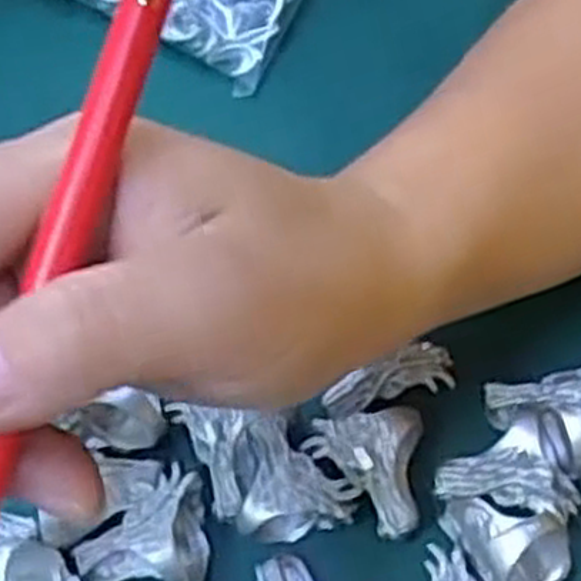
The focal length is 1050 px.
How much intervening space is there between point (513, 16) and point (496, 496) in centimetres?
14.3

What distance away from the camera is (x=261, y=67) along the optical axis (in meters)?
0.380

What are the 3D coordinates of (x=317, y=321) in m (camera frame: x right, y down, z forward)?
(0.005, 0.006, 0.204)

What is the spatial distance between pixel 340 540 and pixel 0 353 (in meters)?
0.154

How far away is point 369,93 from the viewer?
38.0cm

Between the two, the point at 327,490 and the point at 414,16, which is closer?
the point at 327,490

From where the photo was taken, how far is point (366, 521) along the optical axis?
1.008 ft

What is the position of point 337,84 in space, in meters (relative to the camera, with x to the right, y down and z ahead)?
(0.017, -0.074, 0.378)

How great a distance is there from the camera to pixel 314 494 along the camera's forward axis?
0.296m

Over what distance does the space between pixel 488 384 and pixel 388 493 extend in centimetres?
4.5

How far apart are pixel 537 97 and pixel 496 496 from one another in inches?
4.40

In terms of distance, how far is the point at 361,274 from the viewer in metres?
0.214

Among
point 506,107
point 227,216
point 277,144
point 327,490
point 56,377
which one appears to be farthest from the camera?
point 277,144

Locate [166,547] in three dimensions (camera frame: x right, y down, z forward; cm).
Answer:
(-3.3, 7.0, 29.5)

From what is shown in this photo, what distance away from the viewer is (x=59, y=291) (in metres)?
0.182

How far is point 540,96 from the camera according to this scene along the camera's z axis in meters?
0.273

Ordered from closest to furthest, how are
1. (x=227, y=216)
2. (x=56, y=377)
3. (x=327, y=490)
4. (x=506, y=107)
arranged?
(x=56, y=377)
(x=227, y=216)
(x=506, y=107)
(x=327, y=490)

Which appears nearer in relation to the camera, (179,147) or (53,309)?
(53,309)

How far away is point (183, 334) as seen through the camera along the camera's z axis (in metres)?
0.185

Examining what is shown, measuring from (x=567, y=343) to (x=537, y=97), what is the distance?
86mm

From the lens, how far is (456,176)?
0.822ft

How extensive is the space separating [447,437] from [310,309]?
124 millimetres

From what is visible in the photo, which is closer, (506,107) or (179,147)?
(179,147)
